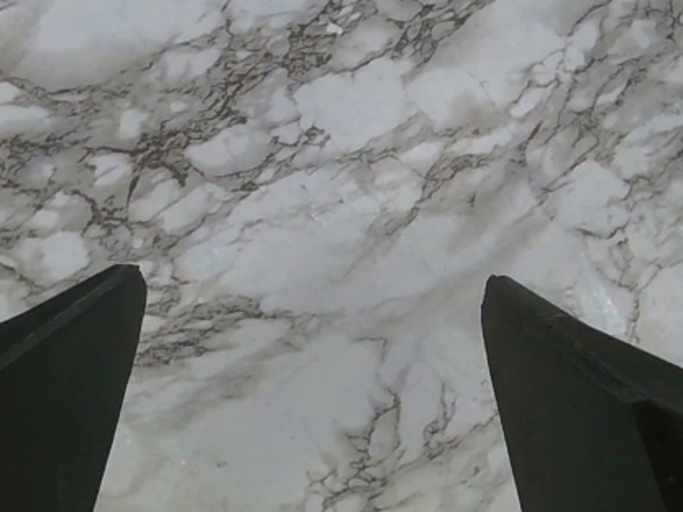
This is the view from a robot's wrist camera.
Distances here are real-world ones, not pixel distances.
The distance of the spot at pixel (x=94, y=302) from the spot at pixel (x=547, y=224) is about 264mm.
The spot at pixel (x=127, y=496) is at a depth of 286mm.
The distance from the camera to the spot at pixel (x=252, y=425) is 298mm.
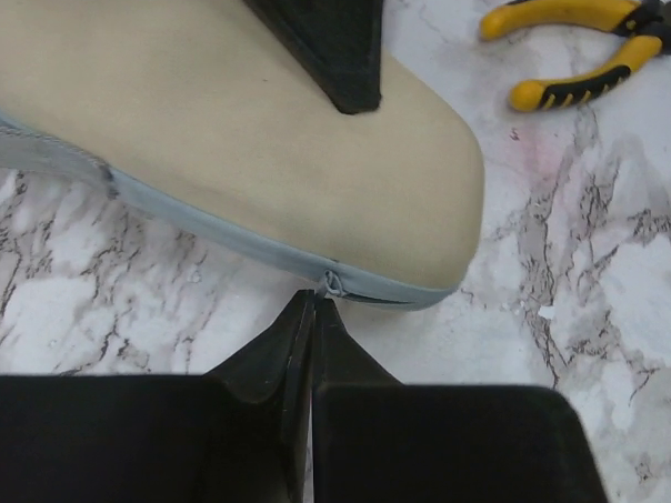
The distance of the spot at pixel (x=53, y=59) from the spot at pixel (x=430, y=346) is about 159mm.
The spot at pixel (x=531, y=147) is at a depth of 203mm.
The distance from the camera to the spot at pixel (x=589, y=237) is 195mm.
